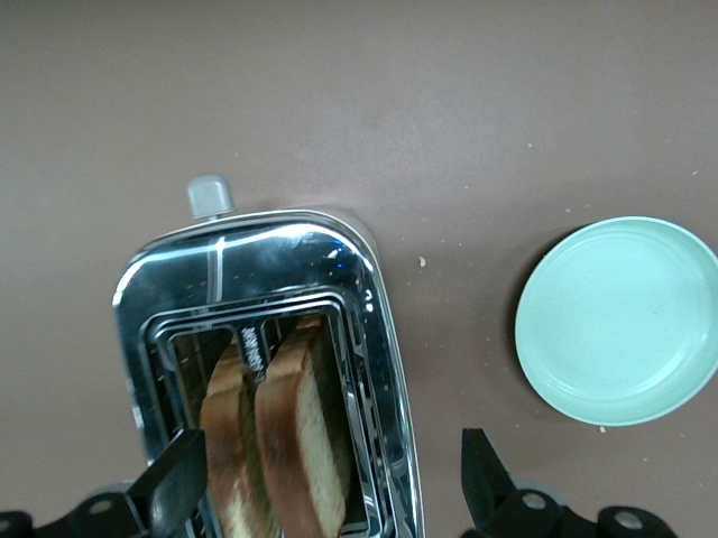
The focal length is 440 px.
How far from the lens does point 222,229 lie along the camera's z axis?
22.9 cm

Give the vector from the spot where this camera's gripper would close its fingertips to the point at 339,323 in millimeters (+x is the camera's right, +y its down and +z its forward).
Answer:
(-2, -36, 70)

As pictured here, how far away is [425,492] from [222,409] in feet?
1.027

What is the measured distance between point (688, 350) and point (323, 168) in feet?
1.268

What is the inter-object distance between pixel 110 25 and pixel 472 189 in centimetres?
35.5

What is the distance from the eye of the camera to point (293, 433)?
203 mm

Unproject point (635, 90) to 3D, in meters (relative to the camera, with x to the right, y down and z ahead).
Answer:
(0.246, -0.166, 0.388)

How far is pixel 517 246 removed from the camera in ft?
1.344

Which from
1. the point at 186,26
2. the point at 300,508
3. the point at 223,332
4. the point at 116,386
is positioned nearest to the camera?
the point at 300,508

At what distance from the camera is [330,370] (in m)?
0.249

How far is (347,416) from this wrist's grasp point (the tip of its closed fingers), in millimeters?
80

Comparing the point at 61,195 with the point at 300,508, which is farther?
the point at 61,195

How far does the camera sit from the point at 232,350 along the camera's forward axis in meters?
0.252

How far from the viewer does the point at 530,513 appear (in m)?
0.100

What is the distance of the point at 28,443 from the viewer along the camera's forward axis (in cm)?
44.1

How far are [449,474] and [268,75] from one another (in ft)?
1.398

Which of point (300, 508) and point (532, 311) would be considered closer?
point (300, 508)

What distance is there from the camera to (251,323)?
9.17 inches

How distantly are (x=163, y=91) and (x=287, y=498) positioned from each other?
35.9 cm

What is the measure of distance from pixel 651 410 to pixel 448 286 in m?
0.229

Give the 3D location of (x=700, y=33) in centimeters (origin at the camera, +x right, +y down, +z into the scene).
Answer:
(29.7, -21.2, 38.1)

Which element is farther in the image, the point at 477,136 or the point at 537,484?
the point at 537,484

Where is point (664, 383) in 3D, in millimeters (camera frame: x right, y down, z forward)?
(291, 106, 416)

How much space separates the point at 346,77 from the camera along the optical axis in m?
0.387

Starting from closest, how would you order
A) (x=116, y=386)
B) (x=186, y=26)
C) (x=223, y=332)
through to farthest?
(x=223, y=332)
(x=186, y=26)
(x=116, y=386)

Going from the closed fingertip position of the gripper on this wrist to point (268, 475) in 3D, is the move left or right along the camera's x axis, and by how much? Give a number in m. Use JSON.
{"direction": "left", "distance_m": 0.034}

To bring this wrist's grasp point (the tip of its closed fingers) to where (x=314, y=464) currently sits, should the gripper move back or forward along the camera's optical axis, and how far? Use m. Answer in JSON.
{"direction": "forward", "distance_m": 0.048}
